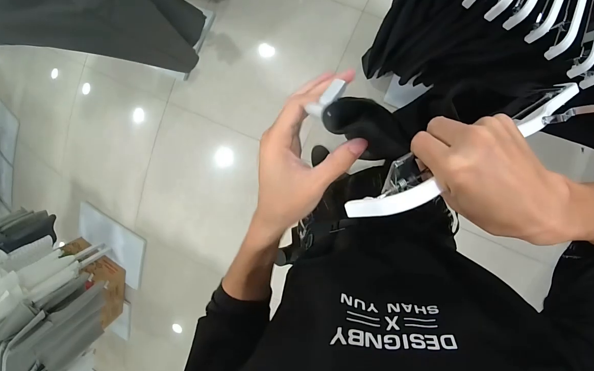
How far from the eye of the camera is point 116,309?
182.1 cm

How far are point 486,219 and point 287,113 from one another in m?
0.186

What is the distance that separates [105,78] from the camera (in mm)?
1621

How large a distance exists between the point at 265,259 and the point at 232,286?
7.0 cm

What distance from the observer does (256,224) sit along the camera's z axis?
310 millimetres

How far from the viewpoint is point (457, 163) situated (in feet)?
0.560

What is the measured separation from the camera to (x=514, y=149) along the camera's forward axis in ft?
0.560

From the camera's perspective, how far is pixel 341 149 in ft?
0.861

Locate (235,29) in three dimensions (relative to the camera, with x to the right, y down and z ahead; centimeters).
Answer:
(-34.1, -81.1, 147.7)

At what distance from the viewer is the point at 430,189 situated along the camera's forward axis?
0.637 ft

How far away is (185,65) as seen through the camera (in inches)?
47.31

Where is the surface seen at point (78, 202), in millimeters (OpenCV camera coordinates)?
(-1570, 139, 1831)

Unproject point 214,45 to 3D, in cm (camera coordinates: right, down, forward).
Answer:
(-45.1, -73.1, 150.1)

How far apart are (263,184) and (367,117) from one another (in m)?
0.111

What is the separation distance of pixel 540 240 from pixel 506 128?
88mm

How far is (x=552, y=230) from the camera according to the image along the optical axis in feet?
0.554
